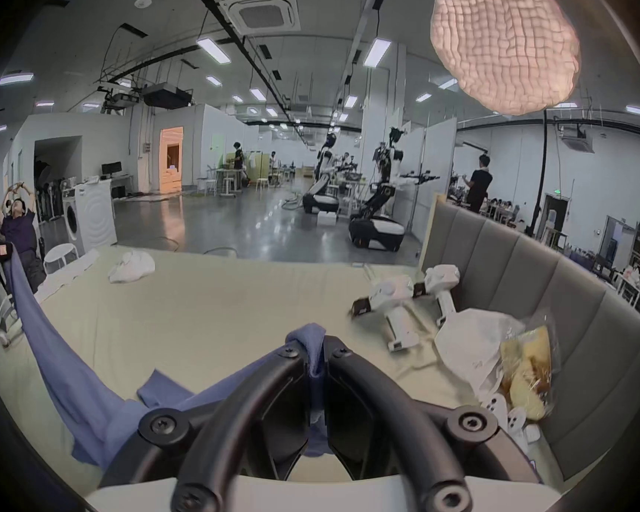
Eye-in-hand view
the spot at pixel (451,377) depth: 0.43 m
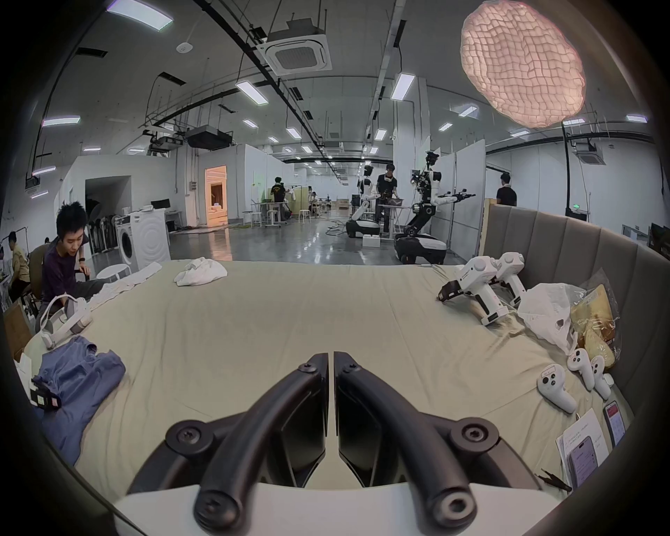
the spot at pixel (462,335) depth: 0.42 m
